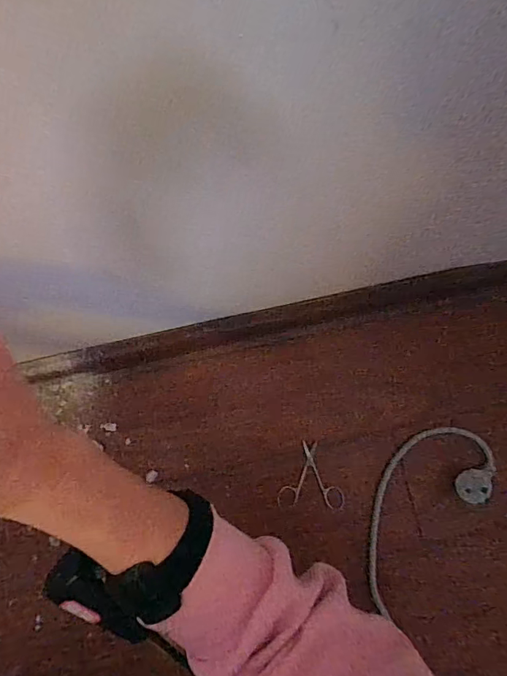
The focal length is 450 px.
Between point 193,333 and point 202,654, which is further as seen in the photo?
point 193,333

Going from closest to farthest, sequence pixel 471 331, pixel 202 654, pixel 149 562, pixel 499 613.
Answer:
pixel 149 562, pixel 202 654, pixel 471 331, pixel 499 613

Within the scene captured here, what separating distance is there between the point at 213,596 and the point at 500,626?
337 mm

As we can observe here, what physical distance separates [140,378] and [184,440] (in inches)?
3.43

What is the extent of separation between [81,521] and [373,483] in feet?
1.141

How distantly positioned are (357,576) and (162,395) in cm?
28.3

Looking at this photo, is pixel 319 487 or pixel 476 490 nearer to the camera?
pixel 476 490

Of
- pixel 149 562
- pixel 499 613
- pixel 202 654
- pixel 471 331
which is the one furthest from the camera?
pixel 499 613

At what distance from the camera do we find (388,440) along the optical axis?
49.4 centimetres

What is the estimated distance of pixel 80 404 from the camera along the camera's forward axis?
1.683ft

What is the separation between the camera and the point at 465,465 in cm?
45.7

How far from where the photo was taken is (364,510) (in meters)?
0.485

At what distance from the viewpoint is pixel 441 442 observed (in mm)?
488

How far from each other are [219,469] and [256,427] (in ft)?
0.208

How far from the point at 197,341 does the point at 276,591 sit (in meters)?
0.292

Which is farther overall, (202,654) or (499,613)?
(499,613)

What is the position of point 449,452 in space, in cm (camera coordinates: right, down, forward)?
(20.6, 12.1, 47.8)

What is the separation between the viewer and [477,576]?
1.461 feet

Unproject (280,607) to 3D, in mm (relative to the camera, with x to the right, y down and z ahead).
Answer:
(16, 157, 264)

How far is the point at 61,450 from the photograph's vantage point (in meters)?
0.222

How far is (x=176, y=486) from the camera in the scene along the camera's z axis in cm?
50.8

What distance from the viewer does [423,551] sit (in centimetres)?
49.7

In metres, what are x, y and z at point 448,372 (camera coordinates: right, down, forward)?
(0.185, 0.033, 0.431)
